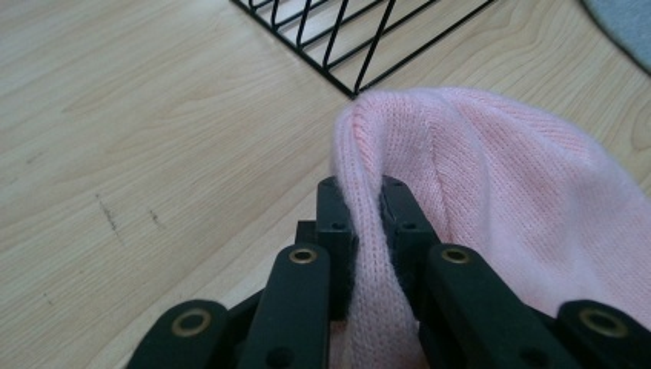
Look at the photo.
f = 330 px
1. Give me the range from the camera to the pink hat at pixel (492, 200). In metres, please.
0.161 metres
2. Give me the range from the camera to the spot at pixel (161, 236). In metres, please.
0.187 metres
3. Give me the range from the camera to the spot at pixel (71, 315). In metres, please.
0.169 metres
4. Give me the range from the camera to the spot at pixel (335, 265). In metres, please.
0.082 metres
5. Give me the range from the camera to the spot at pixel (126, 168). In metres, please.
0.210 metres
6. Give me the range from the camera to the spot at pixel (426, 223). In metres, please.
0.083 metres
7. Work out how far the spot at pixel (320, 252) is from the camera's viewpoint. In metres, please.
0.074 metres
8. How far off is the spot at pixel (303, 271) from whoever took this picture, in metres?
0.068 metres
